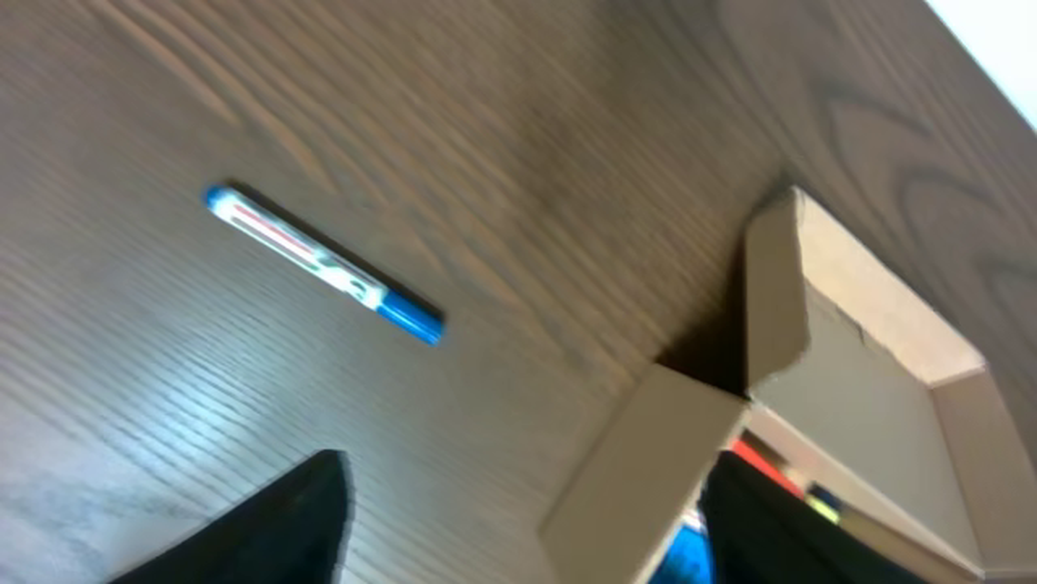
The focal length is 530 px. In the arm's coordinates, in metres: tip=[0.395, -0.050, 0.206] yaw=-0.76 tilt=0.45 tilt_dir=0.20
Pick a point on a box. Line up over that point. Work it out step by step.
Box: pixel (869, 403)
Going straight down, the gripper lands at: (421, 322)
Gap right in the picture: about 0.259 m
Gap up in the picture: about -0.050 m
Picture right, in the arm's axes = (cos(yaw), sin(yaw)) = (cos(-0.76), sin(-0.76)) = (0.725, -0.689)
Picture up, in the arm's axes = (-sin(yaw), cos(yaw)) = (0.689, 0.725)
Move = gap right * picture right + gap up * picture up = 0.259 * (0.725, -0.689) + (-0.050) * (0.689, 0.725) = (0.153, -0.215) m
Target = tip + move = (0.395, -0.050) + (0.153, -0.215) = (0.548, -0.265) m
Length of the move = sqrt(0.153^2 + (-0.215)^2) = 0.264 m
Lined up already (within 0.02 m)? 0.264 >= 0.02, so no
